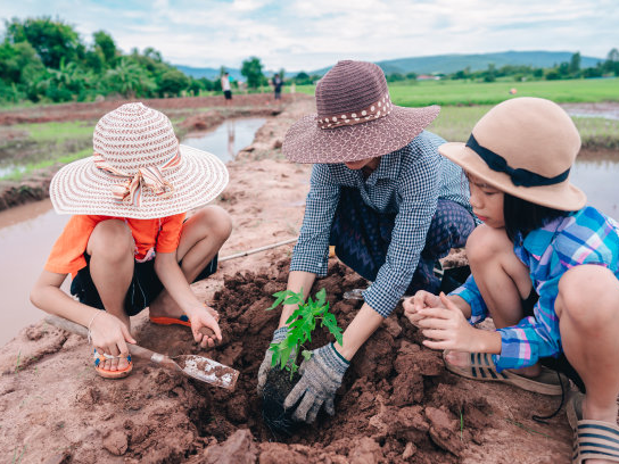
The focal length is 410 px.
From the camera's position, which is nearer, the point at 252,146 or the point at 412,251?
the point at 412,251

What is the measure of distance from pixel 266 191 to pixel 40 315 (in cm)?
258

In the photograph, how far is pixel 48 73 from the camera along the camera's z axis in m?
23.4

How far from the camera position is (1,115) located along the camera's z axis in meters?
16.5

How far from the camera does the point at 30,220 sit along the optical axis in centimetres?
500

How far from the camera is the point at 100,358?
1894 millimetres

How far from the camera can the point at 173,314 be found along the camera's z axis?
2341 millimetres

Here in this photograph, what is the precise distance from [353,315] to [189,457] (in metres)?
1.01

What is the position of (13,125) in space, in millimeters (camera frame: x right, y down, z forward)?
(-10756, -3862, 14776)

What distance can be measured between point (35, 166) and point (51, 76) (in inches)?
814

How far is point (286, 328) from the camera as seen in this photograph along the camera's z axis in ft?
5.94

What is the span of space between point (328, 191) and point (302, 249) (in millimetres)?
318

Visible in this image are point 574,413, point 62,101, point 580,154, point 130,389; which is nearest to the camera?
point 574,413

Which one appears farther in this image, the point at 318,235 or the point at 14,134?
the point at 14,134

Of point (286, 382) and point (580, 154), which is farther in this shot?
point (580, 154)

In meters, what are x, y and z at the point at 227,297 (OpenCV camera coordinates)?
(-0.49, 0.39, 2.44)

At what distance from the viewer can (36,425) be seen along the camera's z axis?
1.66m

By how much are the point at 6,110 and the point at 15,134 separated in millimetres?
8815

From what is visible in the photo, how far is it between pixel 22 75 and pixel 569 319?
30.0 m

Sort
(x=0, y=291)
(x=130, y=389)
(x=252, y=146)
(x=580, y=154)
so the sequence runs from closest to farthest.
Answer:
(x=130, y=389), (x=0, y=291), (x=580, y=154), (x=252, y=146)

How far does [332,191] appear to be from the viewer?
2030 mm

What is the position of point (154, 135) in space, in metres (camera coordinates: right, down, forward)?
(-0.68, -0.42, 1.79)

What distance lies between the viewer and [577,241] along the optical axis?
1371mm
